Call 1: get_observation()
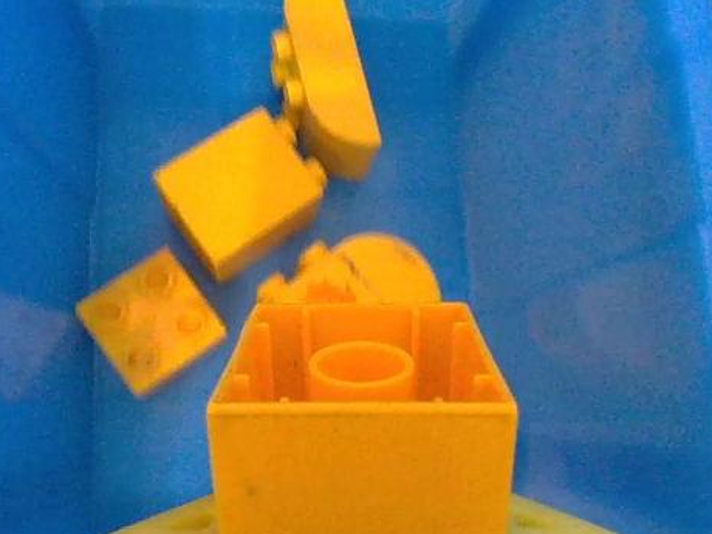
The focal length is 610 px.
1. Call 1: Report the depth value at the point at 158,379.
7 inches
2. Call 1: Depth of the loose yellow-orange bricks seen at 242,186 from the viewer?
7 inches
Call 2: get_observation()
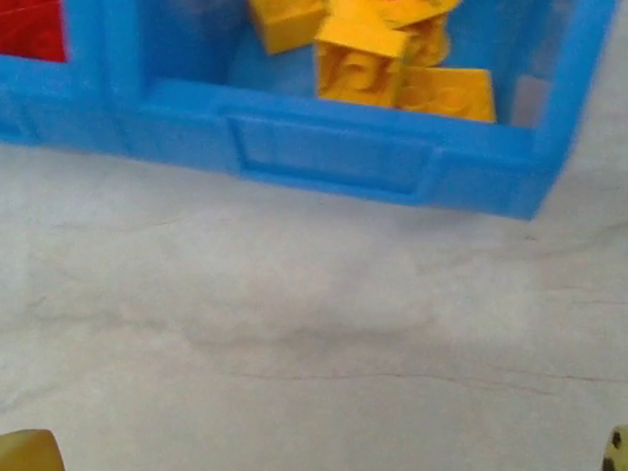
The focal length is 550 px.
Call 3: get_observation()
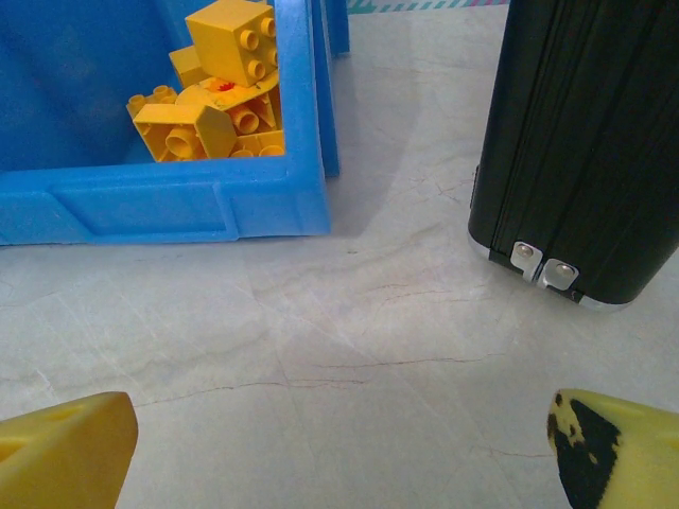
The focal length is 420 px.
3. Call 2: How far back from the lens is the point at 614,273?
8 inches
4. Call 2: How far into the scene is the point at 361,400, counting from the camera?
7 inches
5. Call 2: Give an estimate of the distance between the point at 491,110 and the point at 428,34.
2 inches
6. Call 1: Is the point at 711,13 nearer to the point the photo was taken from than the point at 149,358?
Yes
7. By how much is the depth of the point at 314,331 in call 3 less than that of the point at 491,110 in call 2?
2 inches
